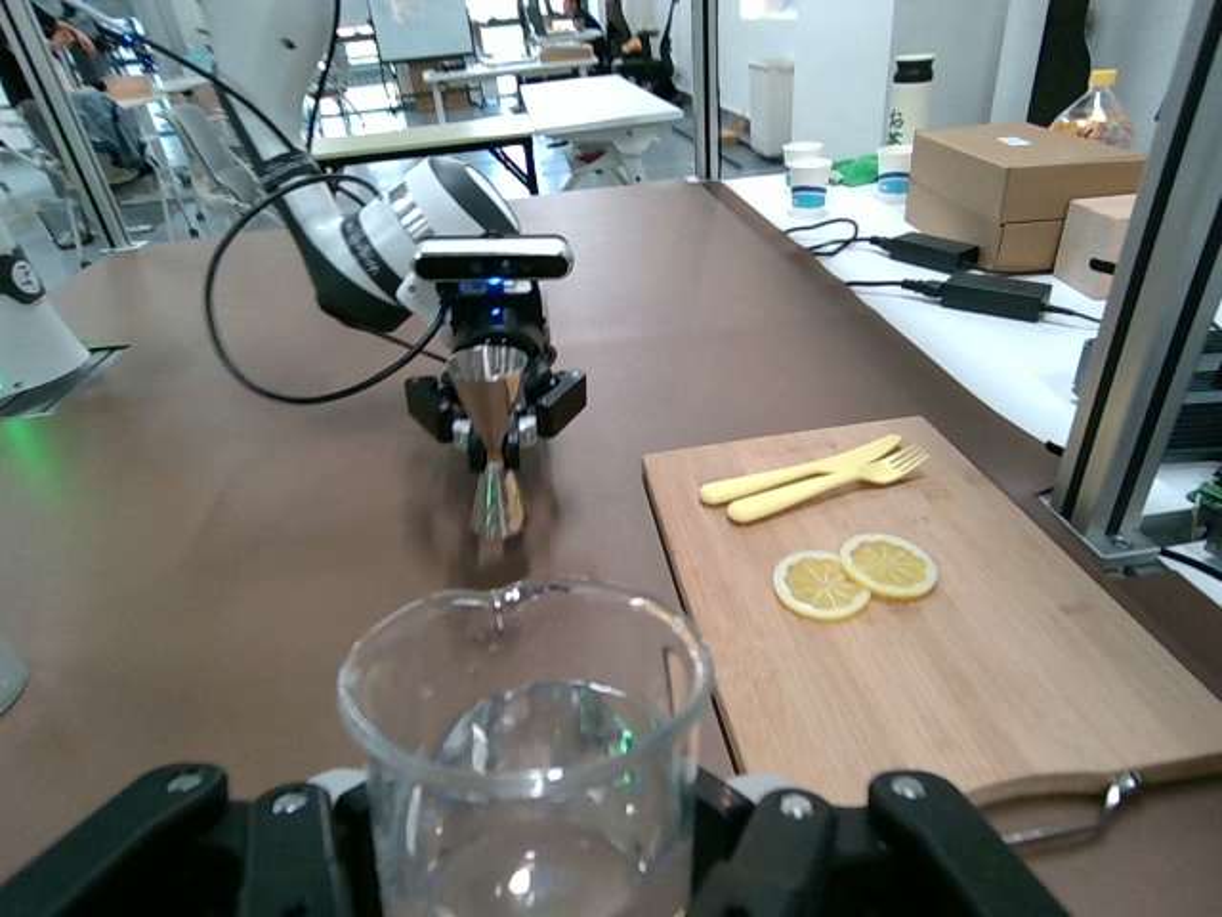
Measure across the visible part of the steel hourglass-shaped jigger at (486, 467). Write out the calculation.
Actual size ≈ 13.2 cm
Opposite edges: (486, 344), (486, 537)
Size in pixels = 537 − 344 = 193 px
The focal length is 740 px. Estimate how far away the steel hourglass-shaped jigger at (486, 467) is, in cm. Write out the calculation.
Distance = focal length × actual size ÷ size in pixels = 740 × 13.2 ÷ 193 = 50.6 cm
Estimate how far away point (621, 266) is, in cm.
105.9
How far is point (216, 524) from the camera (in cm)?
59.2
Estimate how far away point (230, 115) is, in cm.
58.2
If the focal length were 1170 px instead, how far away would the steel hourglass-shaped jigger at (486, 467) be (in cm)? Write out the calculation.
Distance = focal length × actual size ÷ size in pixels = 1170 × 13.2 ÷ 193 = 80.0 cm
